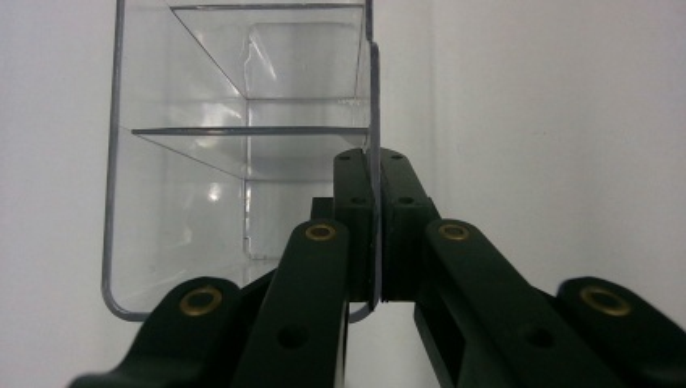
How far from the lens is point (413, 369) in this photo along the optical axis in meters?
0.18

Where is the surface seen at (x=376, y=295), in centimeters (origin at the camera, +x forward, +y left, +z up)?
(8.6, -0.8, -2.5)

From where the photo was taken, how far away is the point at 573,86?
7.35 inches

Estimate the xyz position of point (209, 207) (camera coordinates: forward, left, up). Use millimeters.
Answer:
(174, 66, -7)

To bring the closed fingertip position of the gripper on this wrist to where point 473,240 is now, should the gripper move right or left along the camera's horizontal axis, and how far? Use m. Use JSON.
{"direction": "right", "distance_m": 0.018}

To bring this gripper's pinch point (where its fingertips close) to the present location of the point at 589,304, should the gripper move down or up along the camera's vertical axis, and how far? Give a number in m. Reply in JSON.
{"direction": "down", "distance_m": 0.017}

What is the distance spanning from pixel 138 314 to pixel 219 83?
4.84 inches

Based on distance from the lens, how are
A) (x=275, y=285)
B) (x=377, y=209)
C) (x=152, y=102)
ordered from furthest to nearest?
(x=152, y=102), (x=377, y=209), (x=275, y=285)

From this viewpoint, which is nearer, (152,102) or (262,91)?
(152,102)

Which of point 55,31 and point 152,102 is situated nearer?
point 152,102

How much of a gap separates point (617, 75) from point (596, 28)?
28mm

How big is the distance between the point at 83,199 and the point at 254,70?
0.12 m

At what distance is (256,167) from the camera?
7.38 inches

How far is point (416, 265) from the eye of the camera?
0.278 feet

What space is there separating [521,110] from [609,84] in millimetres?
49

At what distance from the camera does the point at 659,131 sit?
0.18 meters

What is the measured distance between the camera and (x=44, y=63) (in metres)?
0.19

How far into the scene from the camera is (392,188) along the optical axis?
0.09 m

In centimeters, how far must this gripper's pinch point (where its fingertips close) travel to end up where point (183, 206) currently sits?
8.6

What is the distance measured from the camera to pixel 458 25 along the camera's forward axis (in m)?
0.19

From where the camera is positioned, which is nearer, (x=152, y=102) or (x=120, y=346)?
(x=152, y=102)

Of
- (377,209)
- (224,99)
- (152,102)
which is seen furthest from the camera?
(224,99)

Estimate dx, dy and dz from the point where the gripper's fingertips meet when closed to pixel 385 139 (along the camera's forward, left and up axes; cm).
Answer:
(7.6, -1.3, 3.1)

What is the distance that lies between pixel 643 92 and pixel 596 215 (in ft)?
0.23

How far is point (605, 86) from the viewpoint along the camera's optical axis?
18.6cm

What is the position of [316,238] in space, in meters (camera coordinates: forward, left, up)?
(0.076, 0.006, -0.010)

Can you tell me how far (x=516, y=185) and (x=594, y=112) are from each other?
0.188ft
